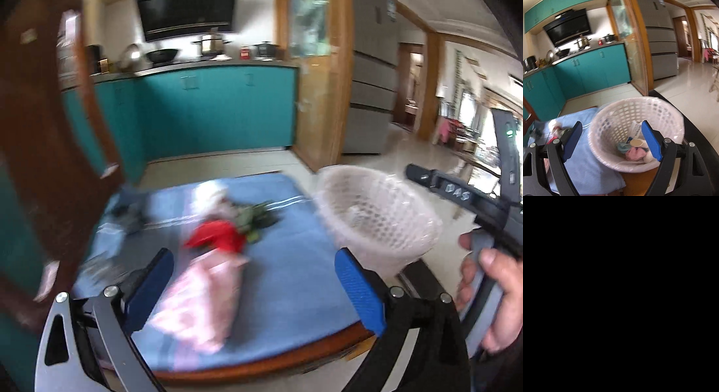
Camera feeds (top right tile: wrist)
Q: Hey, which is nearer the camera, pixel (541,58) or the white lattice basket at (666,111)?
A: the white lattice basket at (666,111)
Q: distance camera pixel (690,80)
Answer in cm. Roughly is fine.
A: 145 cm
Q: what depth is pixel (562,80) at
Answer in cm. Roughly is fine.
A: 136 cm
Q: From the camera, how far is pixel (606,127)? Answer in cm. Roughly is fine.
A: 33 cm
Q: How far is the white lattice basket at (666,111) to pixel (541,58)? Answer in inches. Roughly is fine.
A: 94 in
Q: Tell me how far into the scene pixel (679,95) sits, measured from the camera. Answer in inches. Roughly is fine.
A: 44 in
